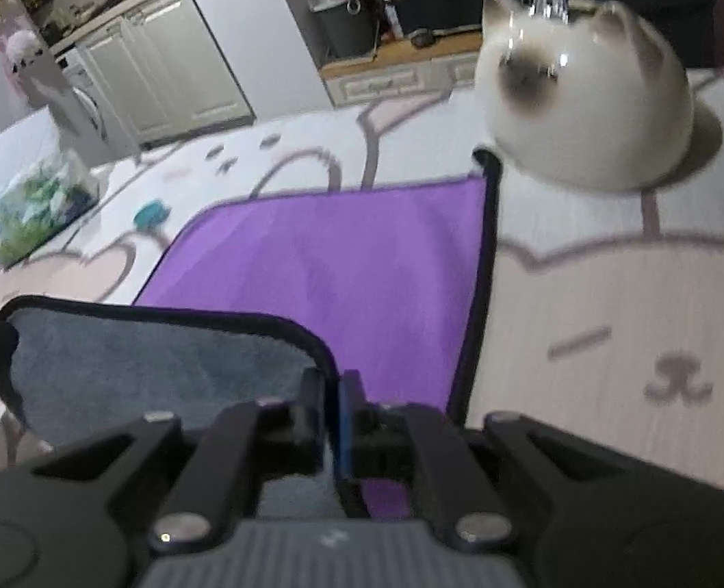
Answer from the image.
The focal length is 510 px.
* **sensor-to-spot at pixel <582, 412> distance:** 219 millimeters
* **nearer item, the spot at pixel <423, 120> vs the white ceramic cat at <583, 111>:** the white ceramic cat at <583, 111>
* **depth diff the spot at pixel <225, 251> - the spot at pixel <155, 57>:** -1818 millimeters
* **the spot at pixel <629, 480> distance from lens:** 64 millimeters
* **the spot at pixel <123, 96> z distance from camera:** 2482 millimeters
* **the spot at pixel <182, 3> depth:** 1940 millimeters
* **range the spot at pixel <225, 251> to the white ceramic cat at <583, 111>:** 287 millimeters
